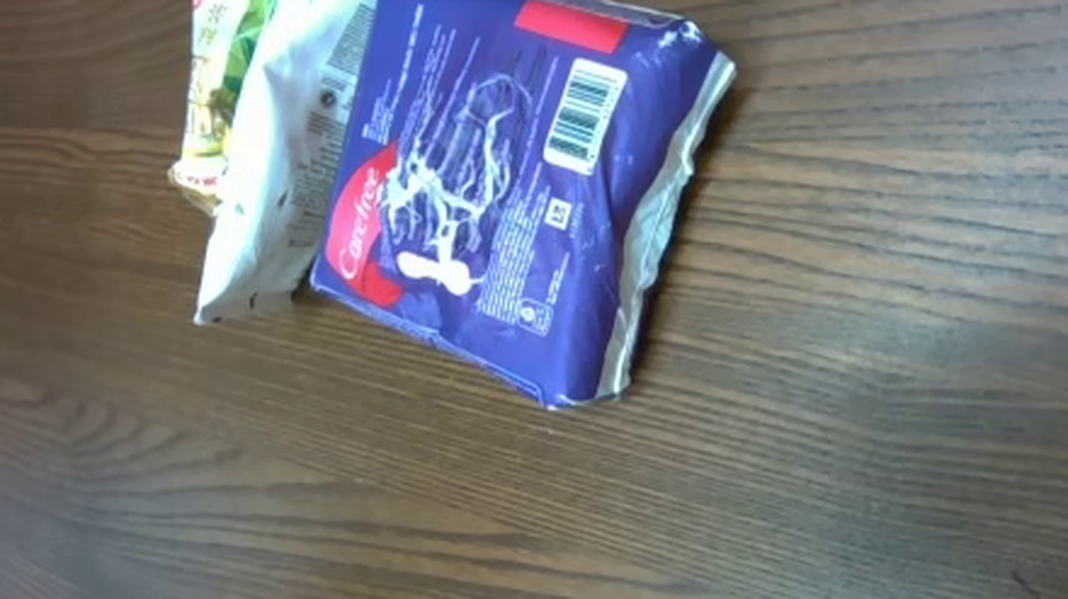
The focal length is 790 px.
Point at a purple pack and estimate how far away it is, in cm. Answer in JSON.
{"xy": [537, 90], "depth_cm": 24.8}
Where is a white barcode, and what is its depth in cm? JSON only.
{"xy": [598, 81], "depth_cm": 24.1}
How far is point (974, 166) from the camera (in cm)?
24.5
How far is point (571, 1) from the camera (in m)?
0.26
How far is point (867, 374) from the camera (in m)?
0.27
